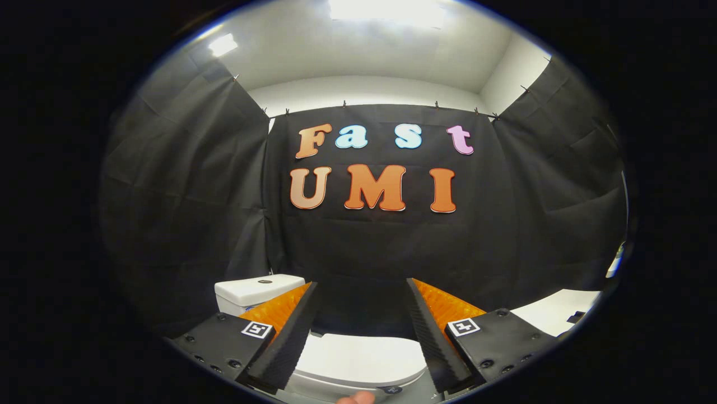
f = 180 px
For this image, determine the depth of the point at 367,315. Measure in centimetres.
106.4 centimetres

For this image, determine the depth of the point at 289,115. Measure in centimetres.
148.0 centimetres

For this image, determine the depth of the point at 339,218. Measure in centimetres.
121.6 centimetres

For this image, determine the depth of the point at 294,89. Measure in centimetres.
203.0 centimetres

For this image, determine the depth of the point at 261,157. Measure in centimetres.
132.6 centimetres

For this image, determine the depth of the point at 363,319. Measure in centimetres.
106.1 centimetres

